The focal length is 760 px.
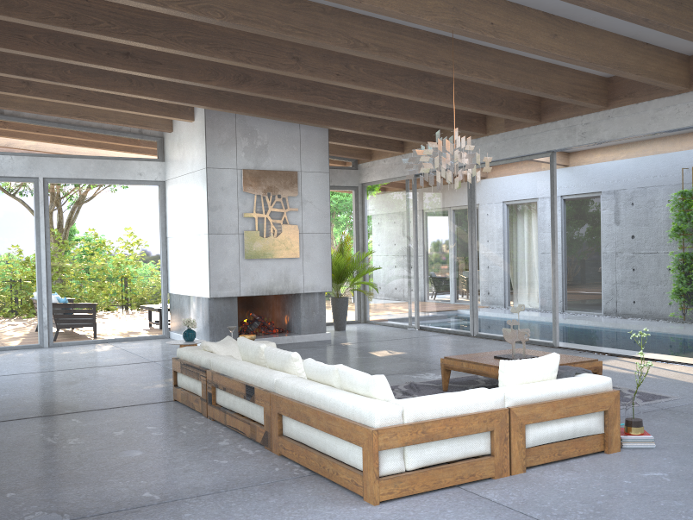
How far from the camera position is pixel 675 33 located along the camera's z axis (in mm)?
6733

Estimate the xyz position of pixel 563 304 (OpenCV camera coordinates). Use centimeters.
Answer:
(461, 95, 1614)

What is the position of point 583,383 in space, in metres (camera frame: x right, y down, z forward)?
(1.57, 0.82, 5.01)

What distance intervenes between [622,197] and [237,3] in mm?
9923

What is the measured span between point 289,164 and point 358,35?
437 centimetres

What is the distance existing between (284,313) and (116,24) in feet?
19.9

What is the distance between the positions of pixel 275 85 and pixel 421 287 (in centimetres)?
504

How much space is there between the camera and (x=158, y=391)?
7964mm

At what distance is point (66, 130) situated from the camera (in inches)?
488

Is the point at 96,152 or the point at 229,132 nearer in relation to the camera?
the point at 229,132

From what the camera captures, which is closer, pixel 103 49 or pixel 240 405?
pixel 240 405

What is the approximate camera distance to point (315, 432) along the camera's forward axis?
4.83m

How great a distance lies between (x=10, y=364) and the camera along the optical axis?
10.3 metres

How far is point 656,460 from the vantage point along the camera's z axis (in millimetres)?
4906

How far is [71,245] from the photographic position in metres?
12.4

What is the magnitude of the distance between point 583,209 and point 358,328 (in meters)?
5.49

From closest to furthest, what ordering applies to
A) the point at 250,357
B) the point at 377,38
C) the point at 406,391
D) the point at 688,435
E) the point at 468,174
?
the point at 688,435
the point at 250,357
the point at 468,174
the point at 406,391
the point at 377,38

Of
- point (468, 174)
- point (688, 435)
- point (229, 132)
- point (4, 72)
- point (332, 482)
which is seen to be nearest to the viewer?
point (332, 482)

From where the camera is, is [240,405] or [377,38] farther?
[377,38]

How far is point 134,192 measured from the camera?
42.4ft

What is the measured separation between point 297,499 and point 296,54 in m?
5.76

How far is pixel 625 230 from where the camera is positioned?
1463 cm

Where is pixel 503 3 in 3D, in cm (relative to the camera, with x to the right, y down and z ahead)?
(148, -240, 718)
